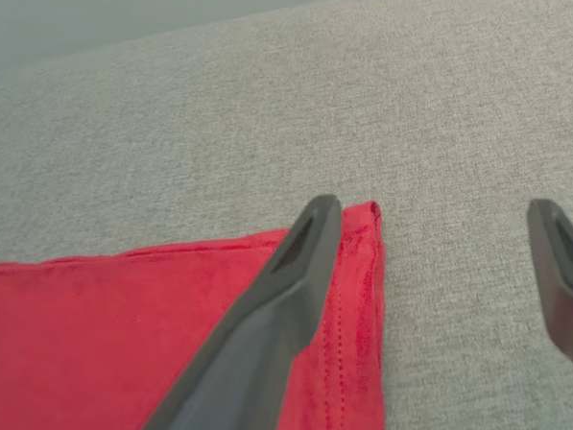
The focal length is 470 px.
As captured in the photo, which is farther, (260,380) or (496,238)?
(496,238)

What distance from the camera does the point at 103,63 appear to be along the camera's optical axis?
0.368 meters

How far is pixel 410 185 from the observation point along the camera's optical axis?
0.192m

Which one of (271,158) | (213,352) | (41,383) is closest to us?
(213,352)

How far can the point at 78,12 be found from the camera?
2.062ft

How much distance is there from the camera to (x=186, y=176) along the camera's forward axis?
0.243 m

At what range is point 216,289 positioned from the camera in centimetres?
19.3

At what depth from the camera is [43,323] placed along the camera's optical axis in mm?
215

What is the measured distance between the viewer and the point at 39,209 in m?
0.264

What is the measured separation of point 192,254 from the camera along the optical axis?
0.679ft

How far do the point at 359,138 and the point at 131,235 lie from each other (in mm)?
108

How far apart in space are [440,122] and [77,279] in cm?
16.8

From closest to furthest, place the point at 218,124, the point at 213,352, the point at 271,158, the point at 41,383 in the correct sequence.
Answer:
the point at 213,352 → the point at 41,383 → the point at 271,158 → the point at 218,124

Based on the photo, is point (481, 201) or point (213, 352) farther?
point (481, 201)

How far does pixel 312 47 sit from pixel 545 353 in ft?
0.730

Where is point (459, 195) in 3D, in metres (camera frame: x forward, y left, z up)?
(0.181, -0.068, 0.007)

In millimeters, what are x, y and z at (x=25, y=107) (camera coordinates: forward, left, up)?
(348, 165, 71)

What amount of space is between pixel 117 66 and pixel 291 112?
0.165 m

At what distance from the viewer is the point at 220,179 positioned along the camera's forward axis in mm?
233

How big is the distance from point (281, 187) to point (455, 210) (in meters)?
0.079

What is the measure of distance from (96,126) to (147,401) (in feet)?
0.578

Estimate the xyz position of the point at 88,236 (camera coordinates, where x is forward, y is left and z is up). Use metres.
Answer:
(0.239, 0.085, -0.008)

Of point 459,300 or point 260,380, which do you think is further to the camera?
point 459,300
